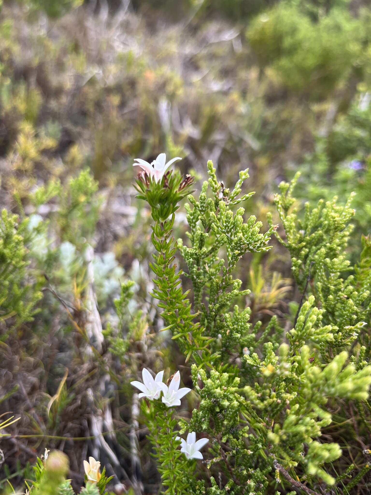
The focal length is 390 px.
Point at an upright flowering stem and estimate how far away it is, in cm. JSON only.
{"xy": [166, 264], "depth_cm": 17.4}
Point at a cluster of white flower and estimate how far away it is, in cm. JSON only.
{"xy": [170, 401], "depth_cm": 17.9}
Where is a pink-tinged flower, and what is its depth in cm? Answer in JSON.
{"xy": [156, 166], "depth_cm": 17.0}
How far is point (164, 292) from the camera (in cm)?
17.5
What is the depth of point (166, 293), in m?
0.175
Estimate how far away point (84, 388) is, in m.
0.264
